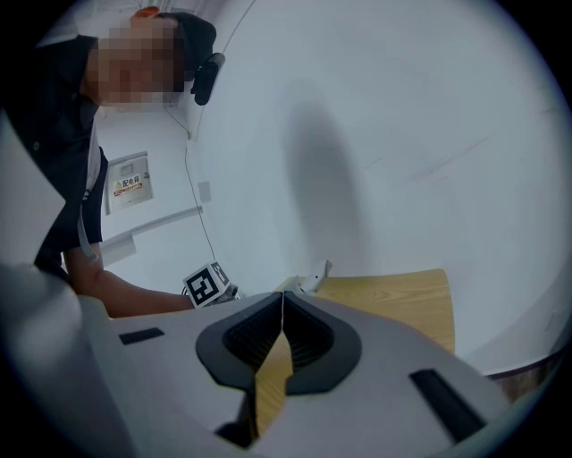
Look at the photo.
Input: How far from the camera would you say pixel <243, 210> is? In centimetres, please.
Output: 75.1 cm
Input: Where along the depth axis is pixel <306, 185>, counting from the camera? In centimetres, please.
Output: 42.1 cm
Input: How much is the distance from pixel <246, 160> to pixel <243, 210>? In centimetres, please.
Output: 28.0 cm
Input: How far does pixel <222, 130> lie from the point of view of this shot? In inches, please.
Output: 26.0 in
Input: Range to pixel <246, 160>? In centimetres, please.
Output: 59.1 cm
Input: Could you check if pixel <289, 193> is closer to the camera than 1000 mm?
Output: Yep
